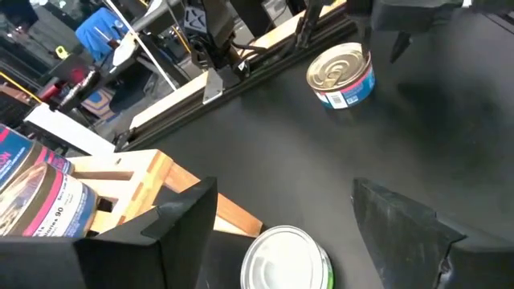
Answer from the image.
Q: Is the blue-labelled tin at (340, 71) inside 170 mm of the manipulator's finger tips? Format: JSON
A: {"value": false}
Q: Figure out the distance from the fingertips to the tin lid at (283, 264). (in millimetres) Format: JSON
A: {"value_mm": 160}
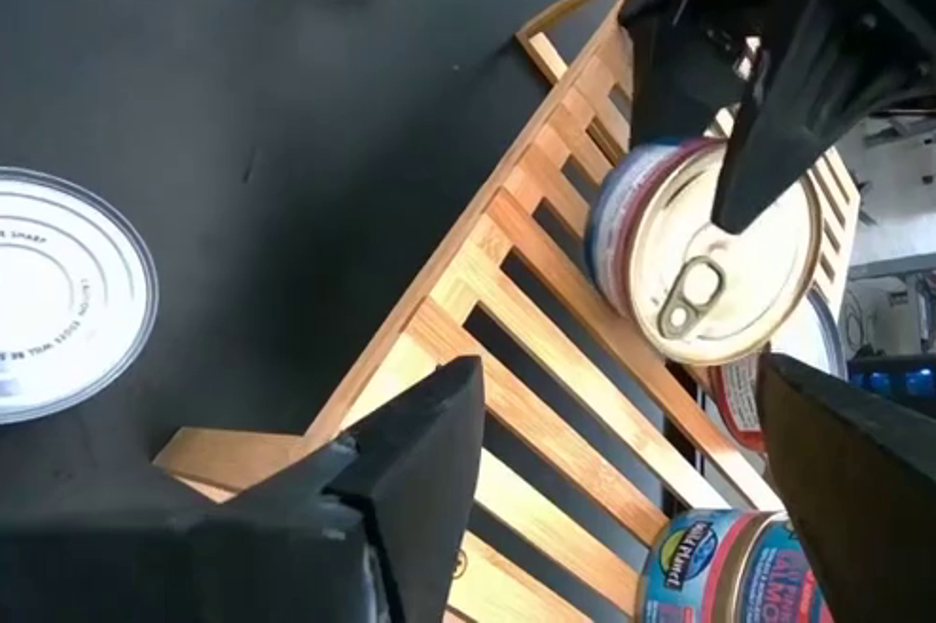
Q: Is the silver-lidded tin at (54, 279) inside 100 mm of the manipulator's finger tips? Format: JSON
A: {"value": false}
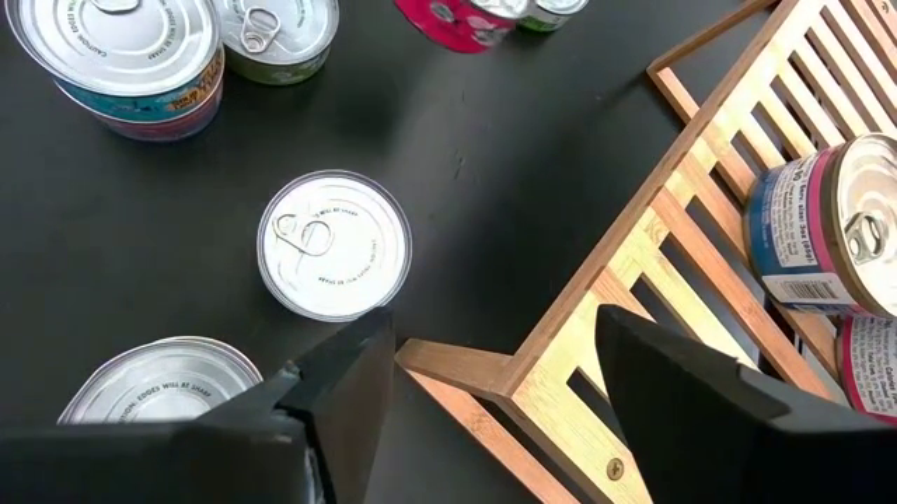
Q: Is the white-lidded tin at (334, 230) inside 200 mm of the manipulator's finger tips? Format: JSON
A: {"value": true}
